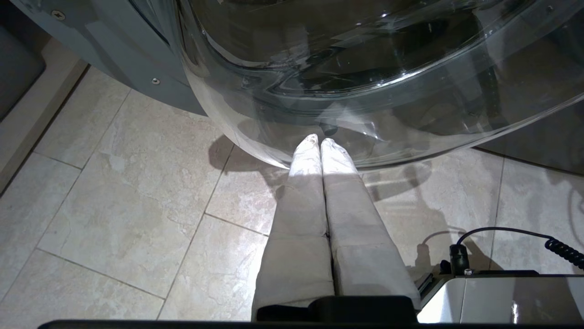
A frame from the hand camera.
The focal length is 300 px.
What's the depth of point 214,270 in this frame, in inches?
26.6 inches
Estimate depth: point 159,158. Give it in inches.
29.5 inches
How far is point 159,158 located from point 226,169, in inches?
6.8 inches
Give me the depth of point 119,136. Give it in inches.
30.0 inches
